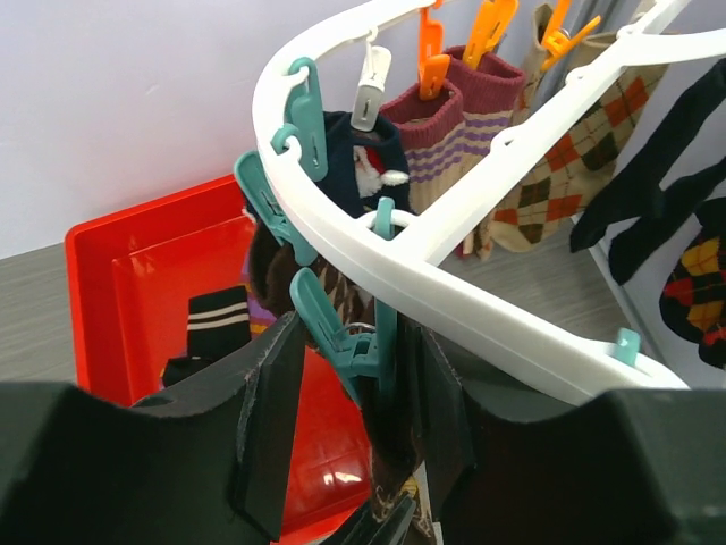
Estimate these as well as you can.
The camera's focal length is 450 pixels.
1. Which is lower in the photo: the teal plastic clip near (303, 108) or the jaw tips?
the jaw tips
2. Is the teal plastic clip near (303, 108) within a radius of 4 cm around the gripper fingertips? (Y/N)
N
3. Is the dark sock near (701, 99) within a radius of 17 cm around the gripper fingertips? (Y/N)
N
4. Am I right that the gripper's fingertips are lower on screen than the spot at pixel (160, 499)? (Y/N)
N
